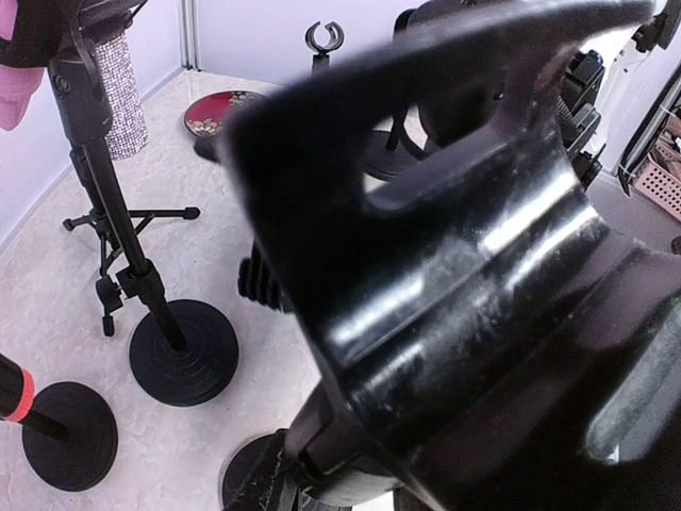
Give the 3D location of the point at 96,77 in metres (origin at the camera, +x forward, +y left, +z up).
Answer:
(0.118, 0.100, 0.073)

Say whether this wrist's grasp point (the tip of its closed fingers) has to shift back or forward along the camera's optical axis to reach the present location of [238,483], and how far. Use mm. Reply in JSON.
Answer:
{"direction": "forward", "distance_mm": 180}

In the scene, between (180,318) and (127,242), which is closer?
(127,242)

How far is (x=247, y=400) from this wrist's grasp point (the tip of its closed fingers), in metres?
0.265

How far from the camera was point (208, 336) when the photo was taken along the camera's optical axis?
34.7 cm

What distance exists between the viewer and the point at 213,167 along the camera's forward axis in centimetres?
51.3

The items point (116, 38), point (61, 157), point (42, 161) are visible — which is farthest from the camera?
point (61, 157)

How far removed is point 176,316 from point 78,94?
0.892 feet

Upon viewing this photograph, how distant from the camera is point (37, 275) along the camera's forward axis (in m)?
0.363

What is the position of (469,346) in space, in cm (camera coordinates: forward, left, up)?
(6.2, -2.2, -1.6)

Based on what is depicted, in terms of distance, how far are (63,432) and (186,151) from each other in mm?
426

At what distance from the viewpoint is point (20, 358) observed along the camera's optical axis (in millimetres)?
299

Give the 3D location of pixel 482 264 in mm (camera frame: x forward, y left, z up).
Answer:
(64, -25, -1)

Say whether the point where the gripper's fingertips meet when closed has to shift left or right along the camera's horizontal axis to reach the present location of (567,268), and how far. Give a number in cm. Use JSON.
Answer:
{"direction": "right", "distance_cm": 4.3}

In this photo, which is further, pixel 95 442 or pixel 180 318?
pixel 180 318

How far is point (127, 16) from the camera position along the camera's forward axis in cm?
15.4

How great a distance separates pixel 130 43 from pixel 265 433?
2.192ft

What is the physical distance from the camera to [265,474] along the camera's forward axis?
0.070 meters

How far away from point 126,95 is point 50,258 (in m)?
0.317

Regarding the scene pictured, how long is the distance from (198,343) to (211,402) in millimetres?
59

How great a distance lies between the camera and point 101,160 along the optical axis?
0.498 ft

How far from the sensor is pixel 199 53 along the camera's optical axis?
0.747m

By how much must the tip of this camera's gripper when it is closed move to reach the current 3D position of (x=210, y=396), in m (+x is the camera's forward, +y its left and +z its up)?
(0.226, 0.124, -0.080)

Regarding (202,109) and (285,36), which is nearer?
(202,109)

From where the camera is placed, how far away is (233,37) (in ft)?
2.300

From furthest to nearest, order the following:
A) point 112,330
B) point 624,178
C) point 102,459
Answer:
point 624,178, point 112,330, point 102,459

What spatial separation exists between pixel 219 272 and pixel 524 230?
0.385 meters
